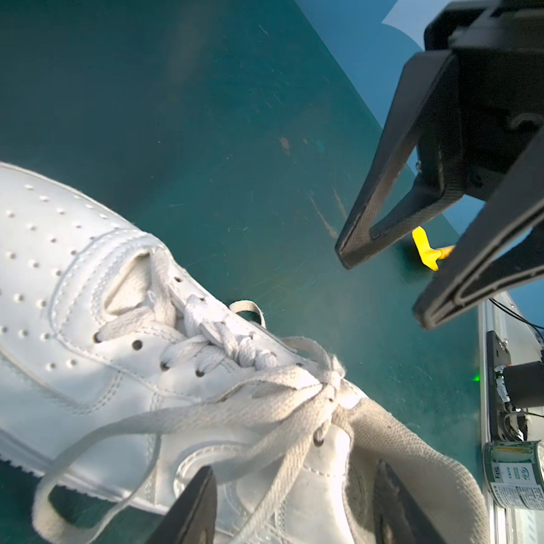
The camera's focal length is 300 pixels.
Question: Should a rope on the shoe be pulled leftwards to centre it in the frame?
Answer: No

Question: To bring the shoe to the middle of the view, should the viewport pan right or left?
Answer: Left

